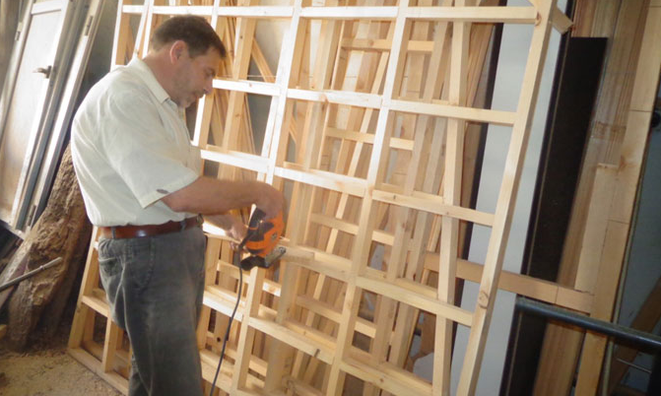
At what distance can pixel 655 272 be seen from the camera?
215 centimetres

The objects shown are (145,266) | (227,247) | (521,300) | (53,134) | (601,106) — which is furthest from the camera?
(53,134)

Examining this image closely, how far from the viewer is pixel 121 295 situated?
1.57m

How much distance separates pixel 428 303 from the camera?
152cm

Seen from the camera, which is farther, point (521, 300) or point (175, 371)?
point (175, 371)

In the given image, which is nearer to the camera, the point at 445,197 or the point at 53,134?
the point at 445,197

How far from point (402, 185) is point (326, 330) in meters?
0.90

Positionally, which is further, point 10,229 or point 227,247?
point 10,229

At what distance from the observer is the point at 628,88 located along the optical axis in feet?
5.83

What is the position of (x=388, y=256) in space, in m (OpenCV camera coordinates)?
(0.30, 0.31, 2.14)

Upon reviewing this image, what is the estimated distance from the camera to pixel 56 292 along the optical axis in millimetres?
2677

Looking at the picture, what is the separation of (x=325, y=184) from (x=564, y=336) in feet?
4.44

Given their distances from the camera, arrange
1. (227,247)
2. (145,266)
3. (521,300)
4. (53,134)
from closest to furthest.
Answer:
(521,300) → (145,266) → (227,247) → (53,134)

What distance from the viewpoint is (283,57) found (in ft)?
5.86

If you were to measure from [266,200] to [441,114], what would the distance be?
2.40 ft

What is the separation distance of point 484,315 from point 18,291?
114 inches

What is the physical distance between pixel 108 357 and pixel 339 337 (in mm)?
1612

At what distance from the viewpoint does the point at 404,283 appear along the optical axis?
1.69m

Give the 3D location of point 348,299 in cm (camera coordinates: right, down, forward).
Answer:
(7, 42, 168)

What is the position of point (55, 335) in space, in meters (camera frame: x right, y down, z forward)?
(-1.91, 0.96, 2.74)

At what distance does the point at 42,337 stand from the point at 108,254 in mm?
1694

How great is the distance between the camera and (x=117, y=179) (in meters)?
1.44

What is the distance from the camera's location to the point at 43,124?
123 inches
